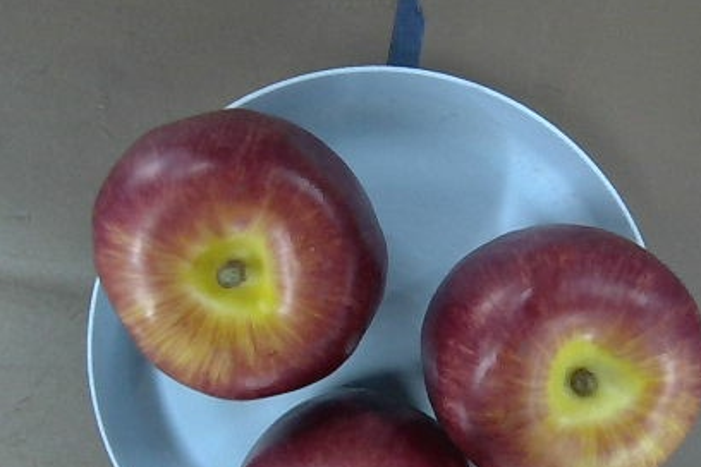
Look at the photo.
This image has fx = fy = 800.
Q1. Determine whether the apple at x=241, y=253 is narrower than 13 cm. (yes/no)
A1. yes

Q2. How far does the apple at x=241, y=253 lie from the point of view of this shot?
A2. 19.6 cm

